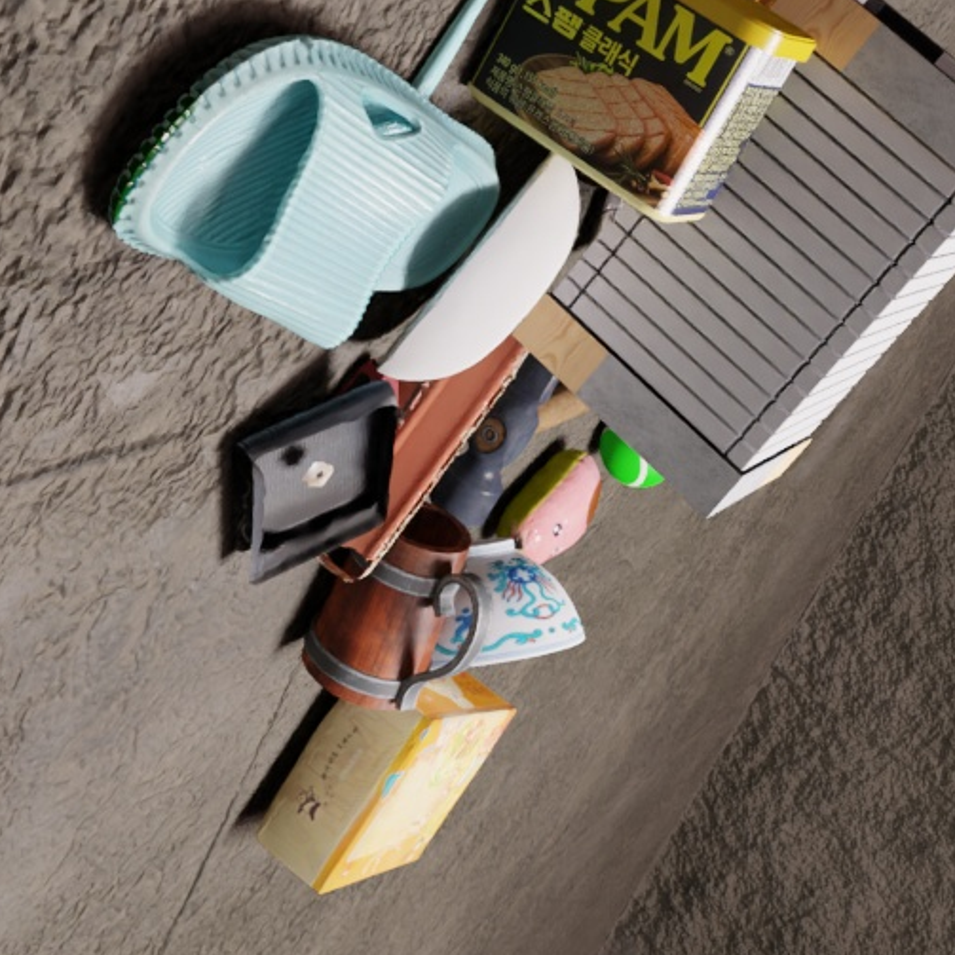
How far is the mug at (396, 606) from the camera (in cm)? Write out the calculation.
Edges: (311, 675), (472, 536)
Physical size: about 13.0 cm
Size in pixels = sqrt((472 - 311)^2 + (675 - 536)^2) = 213 px
Focal length: about 1740 px
Distance = focal length * physical size / size in pixels = 1740 * 13.0 / 213 = 106.2 cm
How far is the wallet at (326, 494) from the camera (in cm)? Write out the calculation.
Edges: (389, 383), (255, 583)
Physical size: about 12.8 cm
Size in pixels = sqrt((389 - 255)^2 + (583 - 383)^2) = 241 px
Distance = focal length * physical size / size in pixels = 1740 * 12.8 / 241 = 92.4 cm
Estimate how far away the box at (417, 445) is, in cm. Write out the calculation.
Edges: (510, 336), (338, 578)
Physical size: about 17.2 cm
Size in pixels = sqrt((510 - 338)^2 + (578 - 336)^2) = 297 px
Distance = focal length * physical size / size in pixels = 1740 * 17.2 / 297 = 100.8 cm
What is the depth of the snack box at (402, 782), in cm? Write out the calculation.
Edges: (468, 673), (316, 892)
Physical size: about 19.4 cm
Size in pixels = sqrt((468 - 316)^2 + (892 - 673)^2) = 267 px
Distance = focal length * physical size / size in pixels = 1740 * 19.4 / 267 = 126.4 cm
